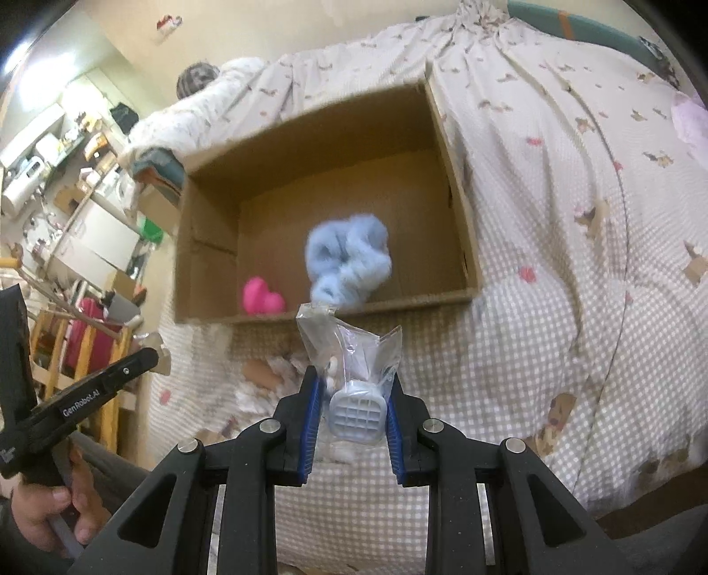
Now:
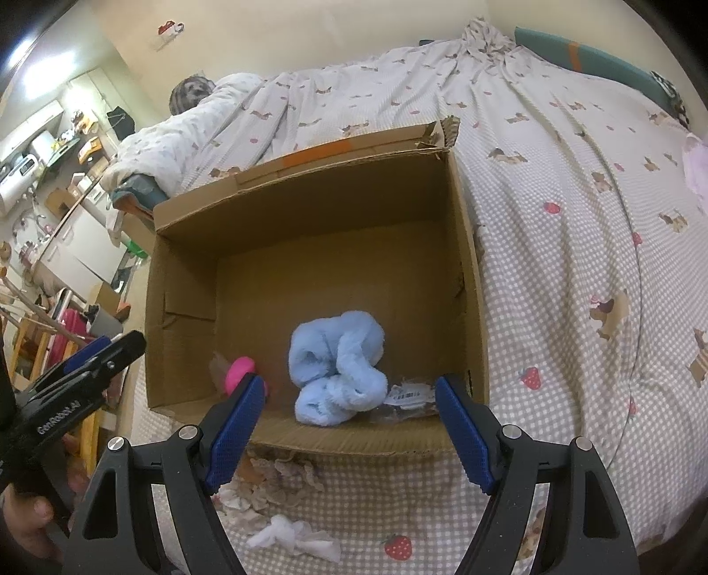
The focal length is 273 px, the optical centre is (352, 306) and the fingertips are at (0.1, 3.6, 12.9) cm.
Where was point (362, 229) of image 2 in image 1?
[365, 162]
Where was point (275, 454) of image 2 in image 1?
[292, 351]
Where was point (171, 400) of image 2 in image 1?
[197, 314]
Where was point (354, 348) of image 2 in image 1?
[361, 235]
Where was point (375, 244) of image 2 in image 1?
[377, 171]
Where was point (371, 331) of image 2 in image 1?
[376, 224]
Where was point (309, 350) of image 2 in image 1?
[323, 244]
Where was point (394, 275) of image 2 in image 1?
[395, 193]
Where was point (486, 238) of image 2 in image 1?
[475, 166]
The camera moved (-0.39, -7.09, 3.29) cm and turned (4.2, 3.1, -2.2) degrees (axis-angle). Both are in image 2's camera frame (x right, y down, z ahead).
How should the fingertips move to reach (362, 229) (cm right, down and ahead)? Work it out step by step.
Match in image 1: (365, 162)
Lens distortion: too large to triangulate
Estimated depth ≈ 26.6 cm
Right of the camera ≈ 1.0 cm
Down from the camera ≈ -7.7 cm
Offset = (right, down, depth) − fingertips = (1.0, -7.7, 26.6) − (0.1, 3.6, 12.9) = (0.9, -11.3, 13.7) cm
Between the fingers? no
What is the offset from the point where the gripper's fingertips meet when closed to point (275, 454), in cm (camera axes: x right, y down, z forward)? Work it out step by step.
Match in image 1: (292, 351)
Lens distortion: too large to triangulate
Estimated depth ≈ 20.9 cm
Right of the camera ≈ -6.7 cm
Down from the camera ≈ 13.0 cm
Offset = (right, down, depth) − fingertips = (-6.7, 13.0, 20.9) − (0.1, 3.6, 12.9) = (-6.8, 9.4, 8.0) cm
Between the fingers? no
